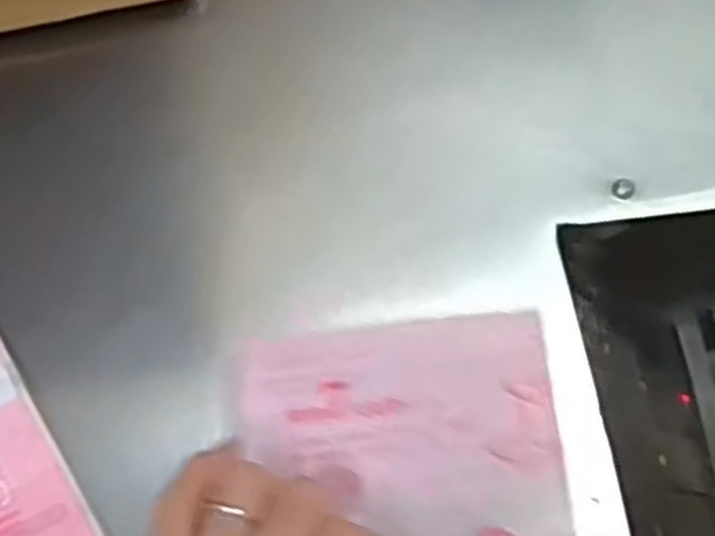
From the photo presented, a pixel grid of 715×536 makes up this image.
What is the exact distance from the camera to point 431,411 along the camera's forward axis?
35.3 centimetres

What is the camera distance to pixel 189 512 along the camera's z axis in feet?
1.04

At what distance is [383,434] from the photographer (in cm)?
35.2

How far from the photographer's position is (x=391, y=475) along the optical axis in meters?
0.35

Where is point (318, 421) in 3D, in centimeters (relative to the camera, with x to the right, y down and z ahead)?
(-1.6, 5.9, 35.1)

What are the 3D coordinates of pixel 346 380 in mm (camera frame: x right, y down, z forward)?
(-5, 44, 355)

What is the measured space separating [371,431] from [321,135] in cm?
17.7

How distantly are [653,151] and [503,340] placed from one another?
139mm

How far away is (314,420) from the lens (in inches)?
13.81

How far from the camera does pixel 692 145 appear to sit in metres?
0.44

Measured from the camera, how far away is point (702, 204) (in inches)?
16.58

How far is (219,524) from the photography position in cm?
30.8

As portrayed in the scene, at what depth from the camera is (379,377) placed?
0.36 meters

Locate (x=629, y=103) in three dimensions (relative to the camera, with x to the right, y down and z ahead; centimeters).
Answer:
(12.3, -7.3, 44.8)

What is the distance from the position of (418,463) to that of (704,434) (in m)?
0.27
